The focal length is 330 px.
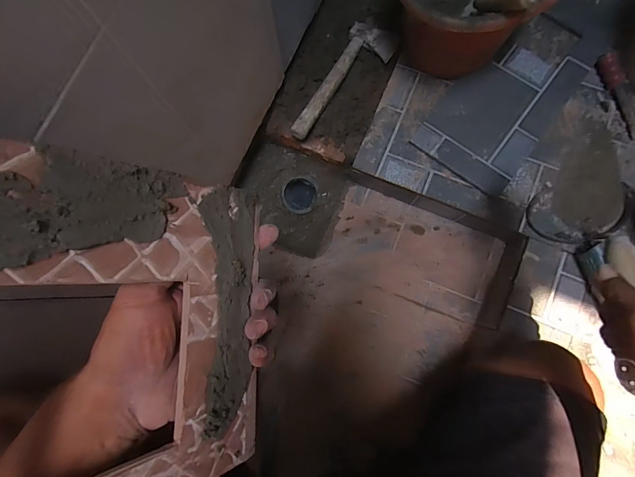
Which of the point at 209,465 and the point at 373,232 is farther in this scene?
the point at 373,232

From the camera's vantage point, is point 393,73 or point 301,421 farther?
point 393,73

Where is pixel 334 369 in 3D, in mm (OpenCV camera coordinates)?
(36, 267, 684)

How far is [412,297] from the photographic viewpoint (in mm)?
723

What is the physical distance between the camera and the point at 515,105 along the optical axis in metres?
0.694

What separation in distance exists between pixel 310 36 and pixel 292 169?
308 mm

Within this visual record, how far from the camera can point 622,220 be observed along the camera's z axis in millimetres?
647

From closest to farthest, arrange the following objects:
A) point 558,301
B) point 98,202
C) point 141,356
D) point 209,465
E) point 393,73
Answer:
1. point 98,202
2. point 141,356
3. point 209,465
4. point 558,301
5. point 393,73

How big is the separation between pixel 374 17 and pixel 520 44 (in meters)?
0.324

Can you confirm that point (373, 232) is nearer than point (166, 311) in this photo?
No

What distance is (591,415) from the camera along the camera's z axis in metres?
0.461

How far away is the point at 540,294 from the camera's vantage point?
0.635m

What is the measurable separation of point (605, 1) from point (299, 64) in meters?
0.691

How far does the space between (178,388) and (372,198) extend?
60.0 centimetres

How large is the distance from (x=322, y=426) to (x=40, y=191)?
0.622 metres

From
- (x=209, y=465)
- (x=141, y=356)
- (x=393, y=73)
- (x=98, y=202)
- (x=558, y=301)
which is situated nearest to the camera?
(x=98, y=202)

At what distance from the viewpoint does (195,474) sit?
24.0 cm

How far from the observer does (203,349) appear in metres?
0.251

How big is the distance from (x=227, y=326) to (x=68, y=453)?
118 millimetres

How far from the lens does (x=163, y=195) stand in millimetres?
230

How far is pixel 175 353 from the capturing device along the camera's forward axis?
0.796 ft

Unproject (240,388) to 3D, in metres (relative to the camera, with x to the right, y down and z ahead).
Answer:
(-0.064, 0.123, 0.276)

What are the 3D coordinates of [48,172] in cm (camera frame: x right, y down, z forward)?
(-14.3, -3.5, 17.8)
